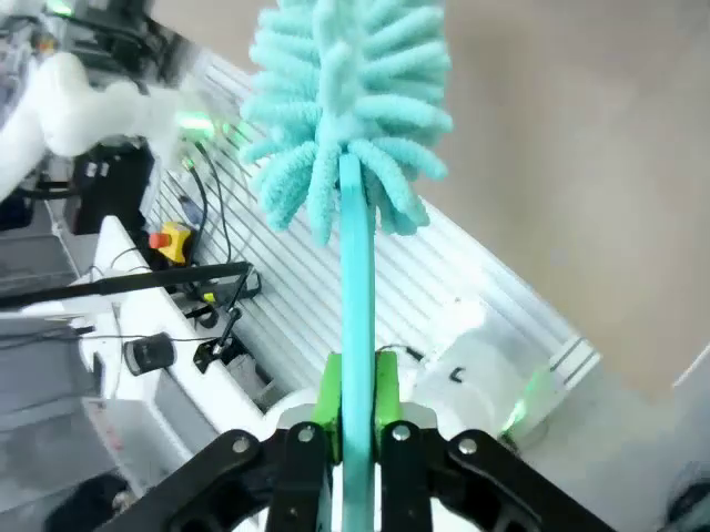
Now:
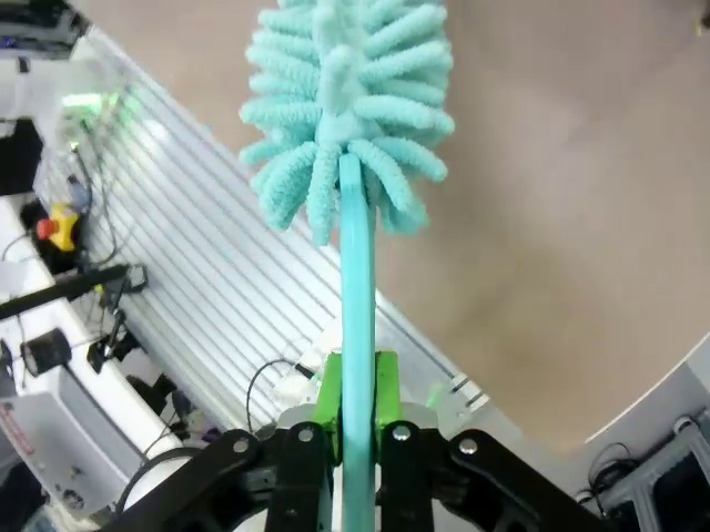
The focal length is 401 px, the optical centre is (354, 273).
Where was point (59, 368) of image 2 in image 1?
[159, 371]
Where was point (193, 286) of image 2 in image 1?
[306, 288]
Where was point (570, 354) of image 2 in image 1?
[653, 294]
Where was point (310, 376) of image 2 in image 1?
[419, 359]
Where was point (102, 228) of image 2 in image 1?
[216, 243]
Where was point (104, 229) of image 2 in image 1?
[218, 243]
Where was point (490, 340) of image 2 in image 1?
[586, 287]
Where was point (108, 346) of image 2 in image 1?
[218, 346]
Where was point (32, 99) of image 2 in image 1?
[151, 118]
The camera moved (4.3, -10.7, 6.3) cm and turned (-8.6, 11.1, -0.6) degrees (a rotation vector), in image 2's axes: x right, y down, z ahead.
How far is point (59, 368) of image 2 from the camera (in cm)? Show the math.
Match in image 1: (159, 371)
Lens distortion: too large to triangulate
Depth by eye ≈ 72.6 cm
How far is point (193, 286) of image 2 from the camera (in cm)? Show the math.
Match in image 1: (306, 288)
Lens distortion: too large to triangulate
Depth by eye ≈ 65.5 cm
